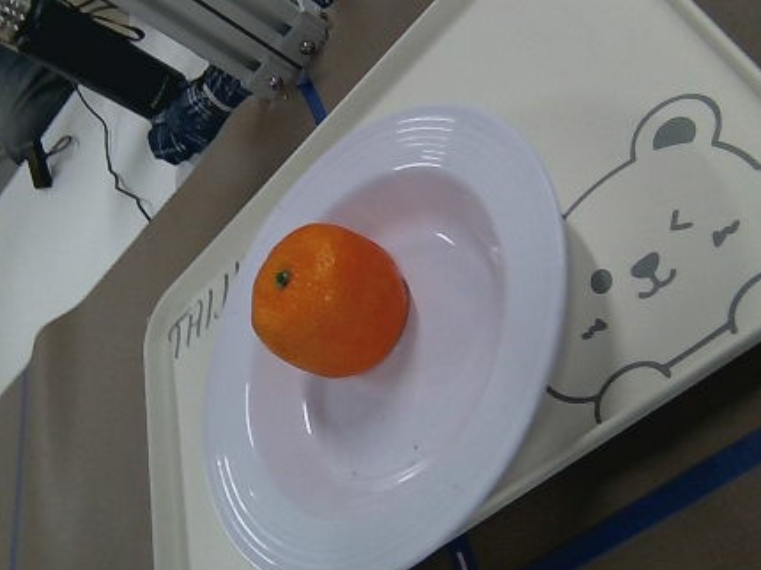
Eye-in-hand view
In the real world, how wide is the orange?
7.3cm.
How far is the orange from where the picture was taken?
36.0cm.
